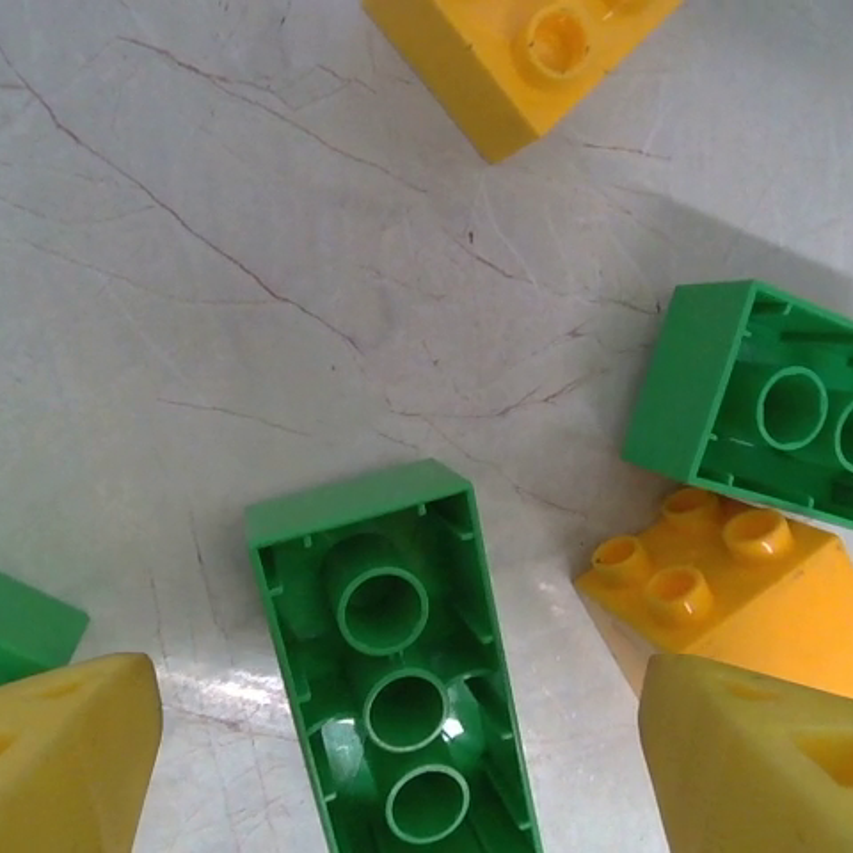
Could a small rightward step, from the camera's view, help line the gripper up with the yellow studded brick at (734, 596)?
Yes

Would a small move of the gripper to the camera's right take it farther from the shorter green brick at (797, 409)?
No

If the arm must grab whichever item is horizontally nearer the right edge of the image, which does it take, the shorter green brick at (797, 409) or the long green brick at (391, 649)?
The shorter green brick

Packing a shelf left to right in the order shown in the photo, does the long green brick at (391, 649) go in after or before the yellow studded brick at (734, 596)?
Before

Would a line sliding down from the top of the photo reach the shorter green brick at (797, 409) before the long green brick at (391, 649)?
Yes

